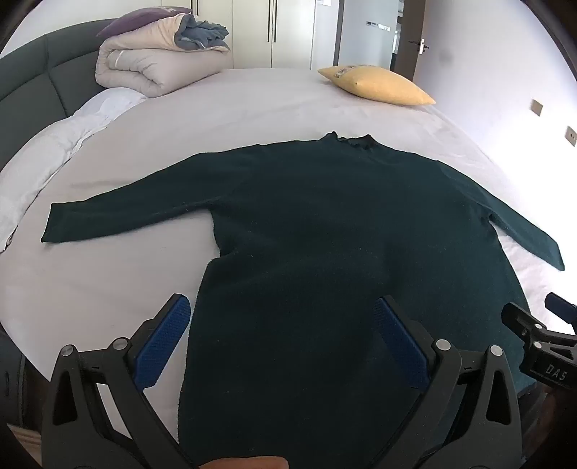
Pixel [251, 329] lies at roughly 23 centimeters from the camera.
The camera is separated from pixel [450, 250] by 29 centimeters.
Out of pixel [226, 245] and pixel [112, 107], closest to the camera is pixel [226, 245].
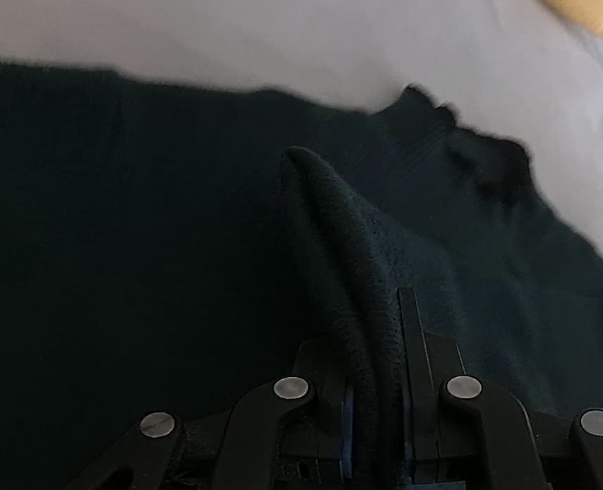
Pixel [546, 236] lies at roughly 31 centimeters from the camera.
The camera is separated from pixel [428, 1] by 37 centimeters.
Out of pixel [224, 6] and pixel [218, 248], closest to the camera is pixel [218, 248].
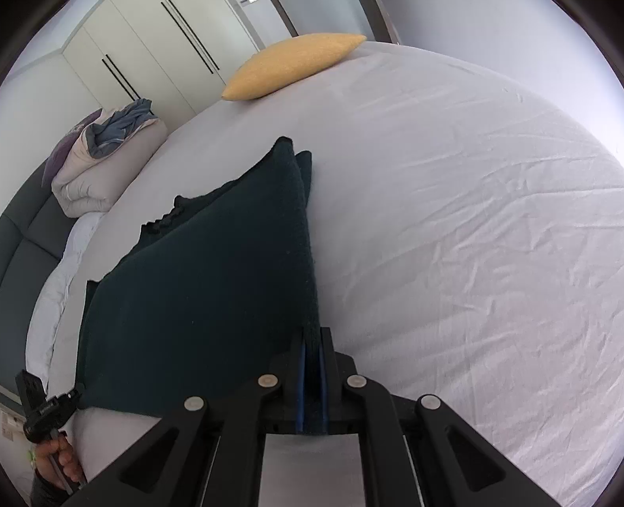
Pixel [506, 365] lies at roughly 9 centimeters from the camera.
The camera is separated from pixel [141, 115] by 93 centimeters.
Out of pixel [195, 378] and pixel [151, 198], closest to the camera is pixel [195, 378].
